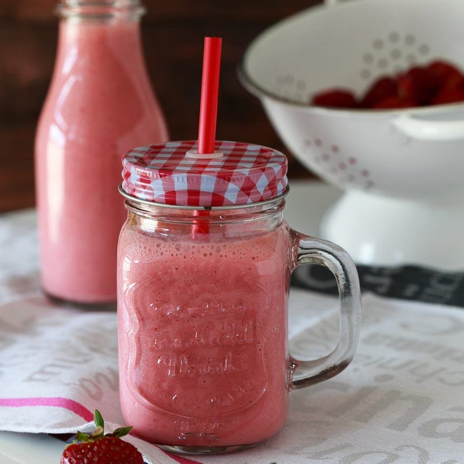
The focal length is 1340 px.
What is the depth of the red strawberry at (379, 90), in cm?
87.5
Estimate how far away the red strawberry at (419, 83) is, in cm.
86.3
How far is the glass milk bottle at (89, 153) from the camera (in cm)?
74.1
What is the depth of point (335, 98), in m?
0.87
